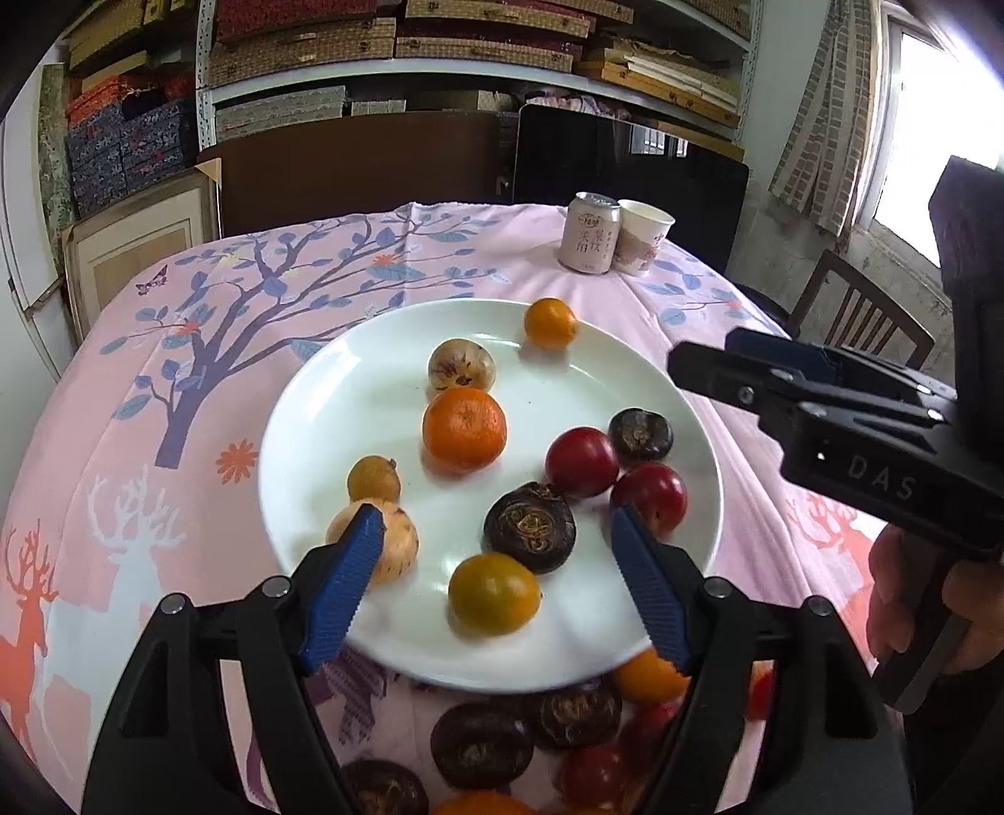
width of the red tomato at 580,465	3.8 centimetres.
greater camera distance (the white plate, the red tomato at 580,465)	The white plate.
